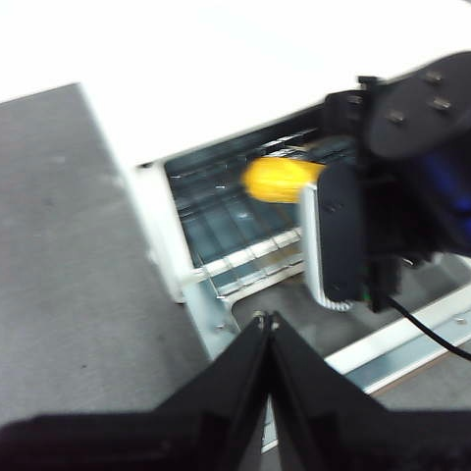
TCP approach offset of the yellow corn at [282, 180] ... 28.5 centimetres.
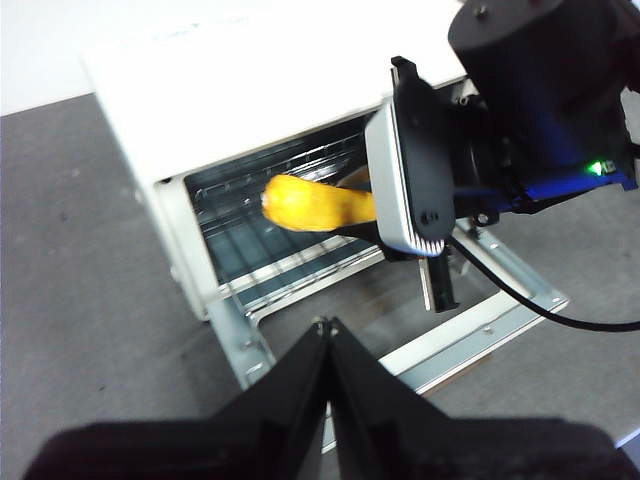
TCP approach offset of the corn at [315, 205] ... 16.1 centimetres.
